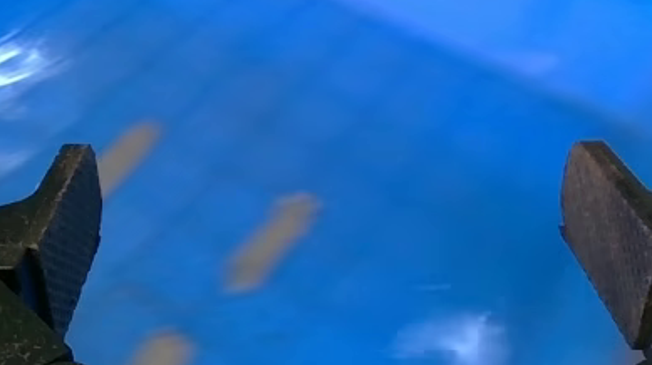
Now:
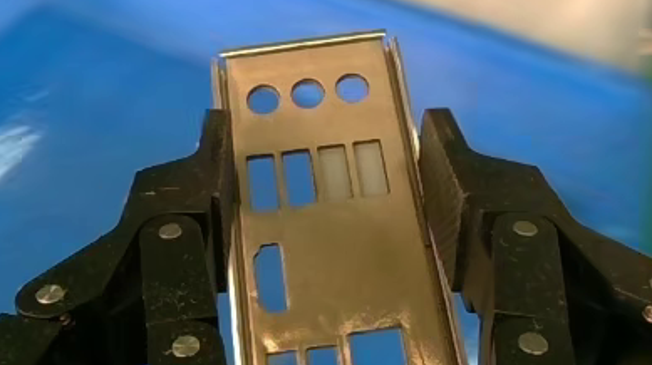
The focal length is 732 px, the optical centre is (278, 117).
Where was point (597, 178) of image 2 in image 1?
out of view
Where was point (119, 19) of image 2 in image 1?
out of view
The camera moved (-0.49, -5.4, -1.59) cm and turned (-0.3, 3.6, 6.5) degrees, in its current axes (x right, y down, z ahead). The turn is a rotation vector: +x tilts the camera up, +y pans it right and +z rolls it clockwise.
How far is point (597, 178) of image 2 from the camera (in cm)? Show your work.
Same point in image 1: out of view, so can't triangulate
Estimated depth: about 30.8 cm
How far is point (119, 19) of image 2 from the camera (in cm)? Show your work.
Same point in image 1: out of view, so can't triangulate
Estimated depth: about 41.8 cm
